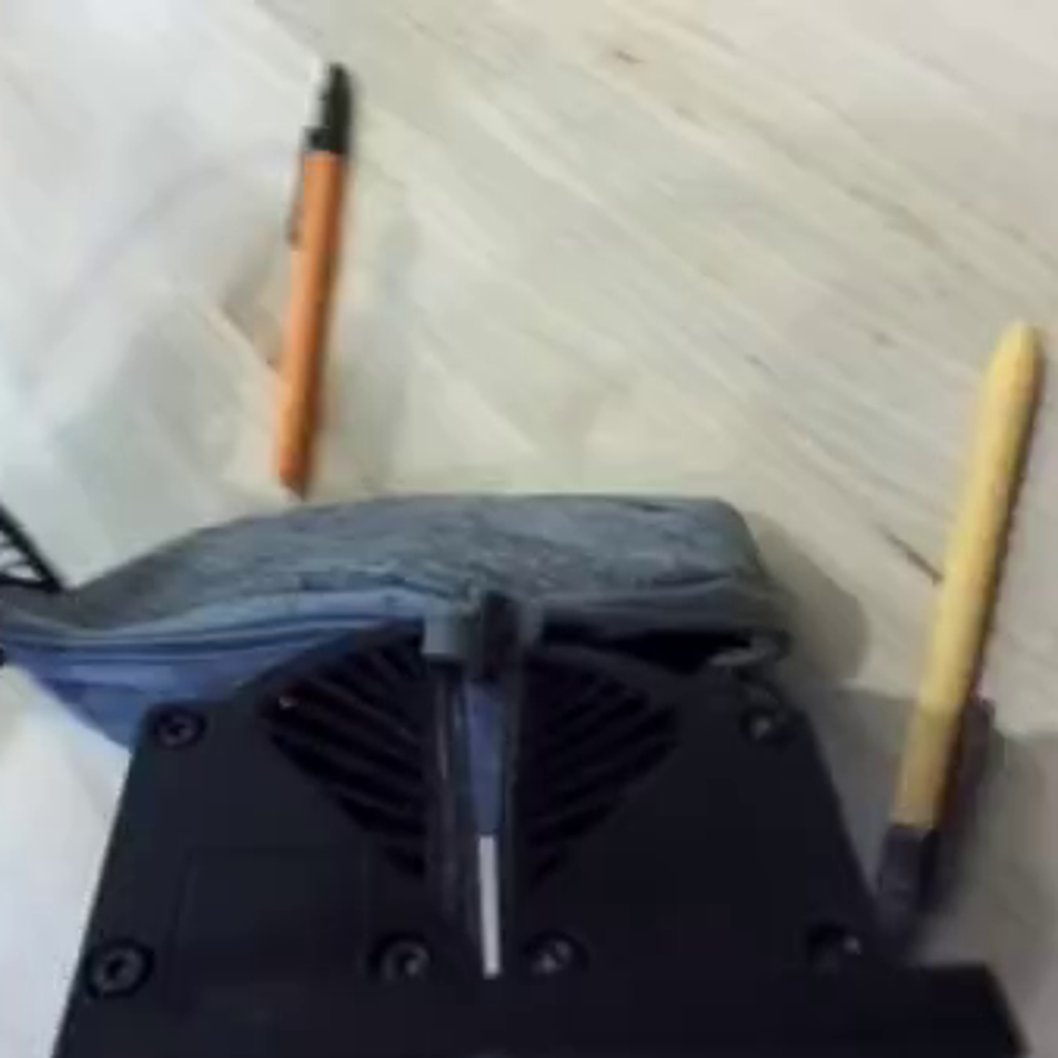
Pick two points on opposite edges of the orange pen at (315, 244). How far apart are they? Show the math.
Real size ≈ 14.6 cm
Edge pixels: (290, 487), (334, 66)
Size in the image = √((334 − 290)² + (487 − 66)²) = 423 px
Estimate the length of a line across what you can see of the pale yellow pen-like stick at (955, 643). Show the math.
Real size ≈ 12.6 cm
Edge pixels: (905, 882), (1024, 323)
Size in the image = √((1024 − 905)² + (882 − 323)²) = 572 px
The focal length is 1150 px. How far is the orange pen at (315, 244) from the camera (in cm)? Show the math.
Depth = focal length × real size / size in the image = 1150 × 14.6 / 423 = 39.7 cm
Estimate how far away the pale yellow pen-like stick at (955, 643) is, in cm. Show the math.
Depth = focal length × real size / size in the image = 1150 × 12.6 / 572 = 25.3 cm
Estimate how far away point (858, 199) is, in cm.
28.8
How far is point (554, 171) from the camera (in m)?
0.342
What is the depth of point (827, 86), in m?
0.297
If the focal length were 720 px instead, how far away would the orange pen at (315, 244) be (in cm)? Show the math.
Depth = focal length × real size / size in the image = 720 × 14.6 / 423 = 24.9 cm
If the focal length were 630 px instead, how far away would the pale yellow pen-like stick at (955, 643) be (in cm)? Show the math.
Depth = focal length × real size / size in the image = 630 × 12.6 / 572 = 13.9 cm
